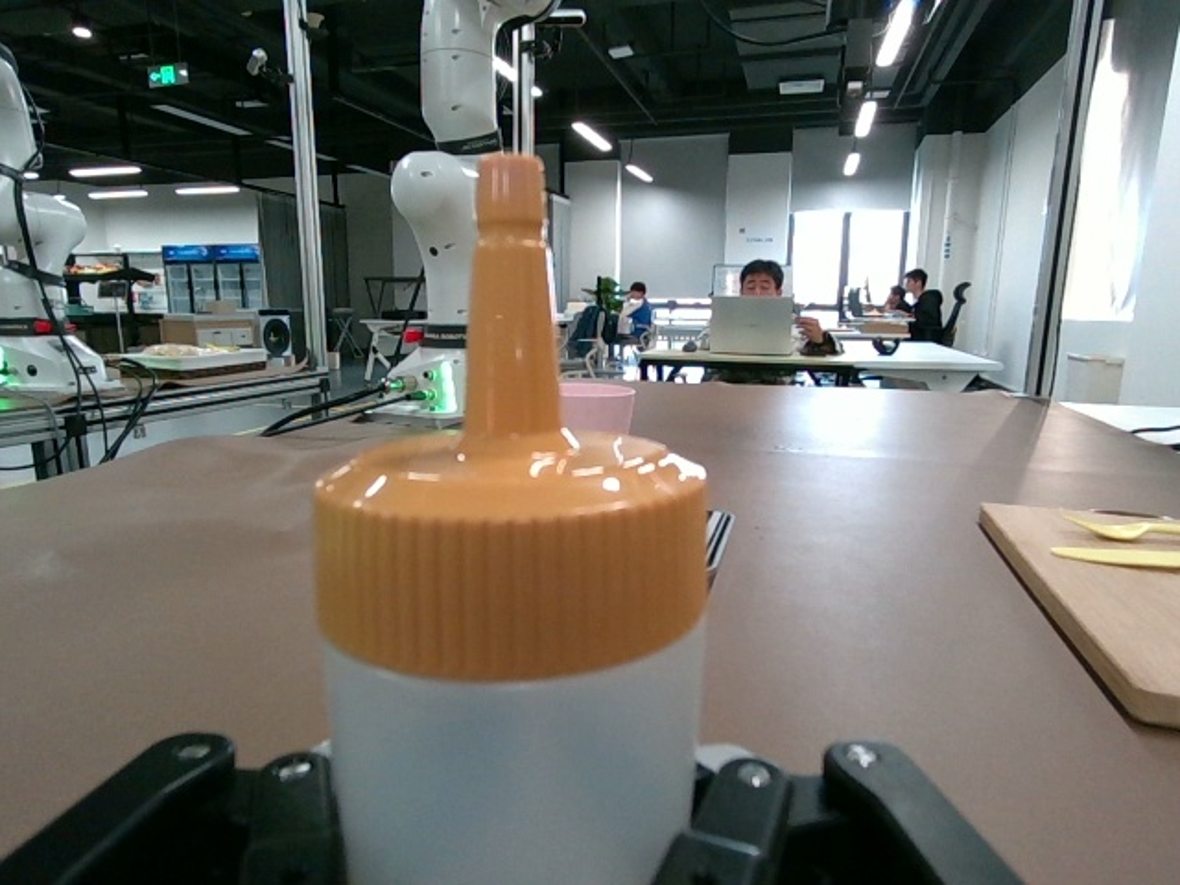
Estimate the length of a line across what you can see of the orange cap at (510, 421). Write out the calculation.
Actual size ≈ 6.5 cm
Edges: (510, 155), (510, 679)
Size in the image = 679 − 155 = 524 px
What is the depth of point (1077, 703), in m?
0.336
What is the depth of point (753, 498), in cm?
69.1
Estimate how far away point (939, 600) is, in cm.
45.5
